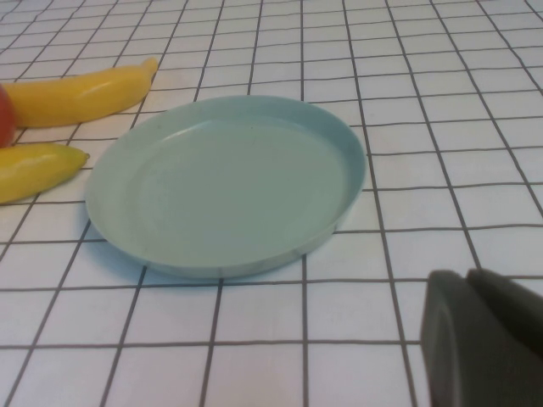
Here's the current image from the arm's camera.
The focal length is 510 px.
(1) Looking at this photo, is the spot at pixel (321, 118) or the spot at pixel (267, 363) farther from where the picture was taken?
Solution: the spot at pixel (321, 118)
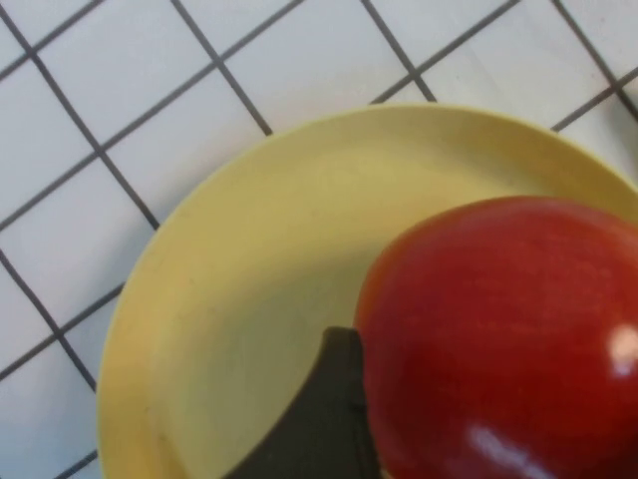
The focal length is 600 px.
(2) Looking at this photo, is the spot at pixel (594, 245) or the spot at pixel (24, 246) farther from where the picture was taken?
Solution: the spot at pixel (24, 246)
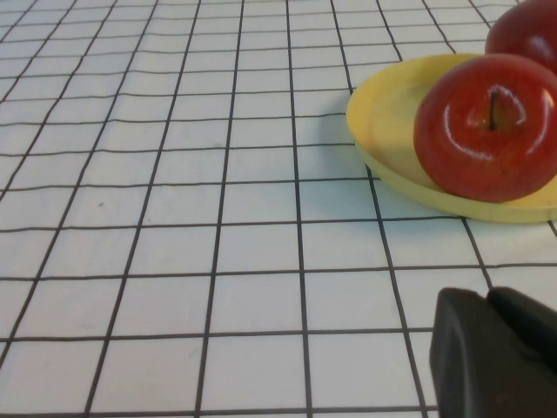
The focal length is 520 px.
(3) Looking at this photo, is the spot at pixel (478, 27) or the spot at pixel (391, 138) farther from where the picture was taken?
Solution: the spot at pixel (478, 27)
